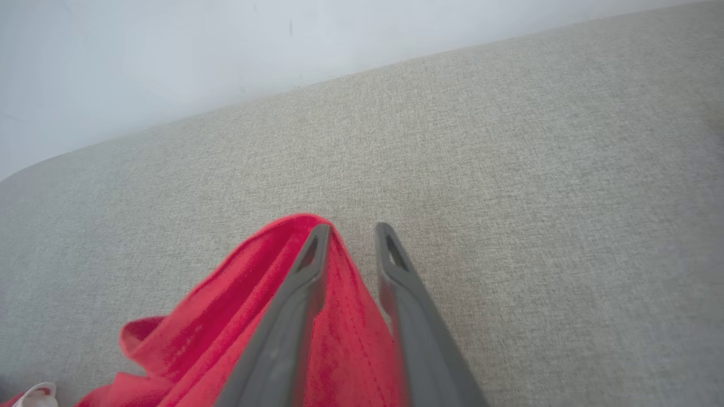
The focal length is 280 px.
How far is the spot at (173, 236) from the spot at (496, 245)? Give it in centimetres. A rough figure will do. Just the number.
23
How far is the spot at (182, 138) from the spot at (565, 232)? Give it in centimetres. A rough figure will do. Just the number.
35
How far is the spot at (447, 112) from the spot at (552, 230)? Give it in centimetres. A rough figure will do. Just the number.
11
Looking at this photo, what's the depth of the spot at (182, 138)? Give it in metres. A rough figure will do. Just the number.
0.29
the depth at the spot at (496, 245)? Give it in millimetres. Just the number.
147
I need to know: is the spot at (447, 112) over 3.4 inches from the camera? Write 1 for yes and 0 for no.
1
